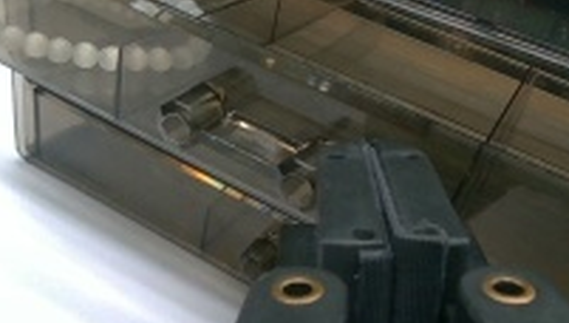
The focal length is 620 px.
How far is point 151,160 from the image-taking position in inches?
7.80

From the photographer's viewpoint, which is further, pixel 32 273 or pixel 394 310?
pixel 32 273

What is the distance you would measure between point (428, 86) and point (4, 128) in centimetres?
17.4

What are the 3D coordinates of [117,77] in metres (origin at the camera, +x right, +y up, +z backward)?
(-0.040, 0.020, -0.150)

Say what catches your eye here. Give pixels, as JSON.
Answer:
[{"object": "white bead bracelet", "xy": [86, 24]}]

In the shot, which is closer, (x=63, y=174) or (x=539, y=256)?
(x=539, y=256)

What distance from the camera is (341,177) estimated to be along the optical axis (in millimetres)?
95

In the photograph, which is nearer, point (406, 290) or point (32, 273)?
point (406, 290)

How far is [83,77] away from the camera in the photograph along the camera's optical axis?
15.6 cm

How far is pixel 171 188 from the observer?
0.20m

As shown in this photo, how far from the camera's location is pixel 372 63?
14.7cm

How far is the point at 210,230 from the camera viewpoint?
0.20 m

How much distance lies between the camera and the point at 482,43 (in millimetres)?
132

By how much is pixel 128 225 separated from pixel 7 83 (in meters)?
0.10

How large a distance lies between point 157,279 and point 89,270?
0.068 feet

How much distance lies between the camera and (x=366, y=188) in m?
0.09

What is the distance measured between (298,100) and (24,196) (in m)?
0.13

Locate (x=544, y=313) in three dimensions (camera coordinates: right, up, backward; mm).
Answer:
(28, -16, -64)
